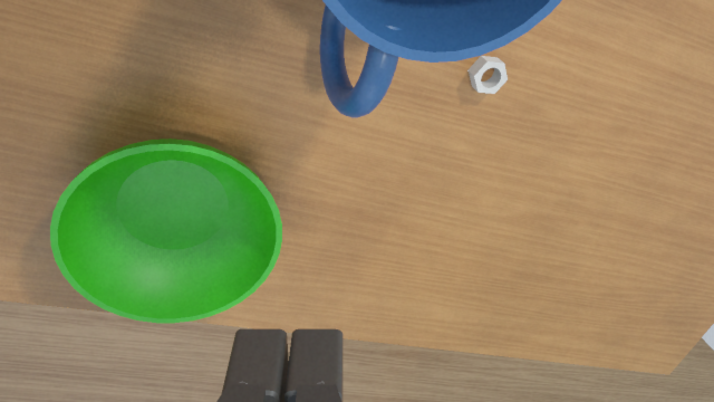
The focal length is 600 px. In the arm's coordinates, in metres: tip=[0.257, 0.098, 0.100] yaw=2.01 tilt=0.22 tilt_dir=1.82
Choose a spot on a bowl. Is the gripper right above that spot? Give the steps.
Bowl: pixel (166, 231)
Going straight down, the gripper lands at: (231, 30)
Offset right in the picture: about -0.043 m
Offset up in the picture: about -0.100 m
Picture right, in the arm's axes = (cos(yaw), sin(yaw)) = (cos(2.01), sin(2.01)) = (-0.425, 0.905)
Picture up, in the arm's axes = (-sin(yaw), cos(yaw)) = (-0.905, -0.425)
Move = offset right * picture right + offset up * picture up = -0.043 * (-0.425, 0.905) + (-0.100) * (-0.905, -0.425) = (0.109, 0.004) m
Target = tip + move = (0.257, 0.098) + (0.109, 0.004) = (0.366, 0.102) m
Length of the move = sqrt(0.109^2 + 0.004^2) = 0.109 m
Lined up (within 0.02 m)? 0.109 >= 0.02, so no
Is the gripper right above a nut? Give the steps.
Nut: pixel (495, 78)
Going straight down, the gripper lands at: (231, 30)
Offset right in the picture: about 0.128 m
Offset up in the picture: about -0.030 m
Picture right, in the arm's axes = (cos(yaw), sin(yaw)) = (cos(2.01), sin(2.01)) = (-0.425, 0.905)
Picture up, in the arm's axes = (-sin(yaw), cos(yaw)) = (-0.905, -0.425)
Move = offset right * picture right + offset up * picture up = 0.128 * (-0.425, 0.905) + (-0.030) * (-0.905, -0.425) = (-0.027, 0.129) m
Target = tip + move = (0.257, 0.098) + (-0.027, 0.129) = (0.230, 0.227) m
Length of the move = sqrt((-0.027)^2 + 0.129^2) = 0.132 m
Lined up (within 0.02 m)? 0.132 >= 0.02, so no
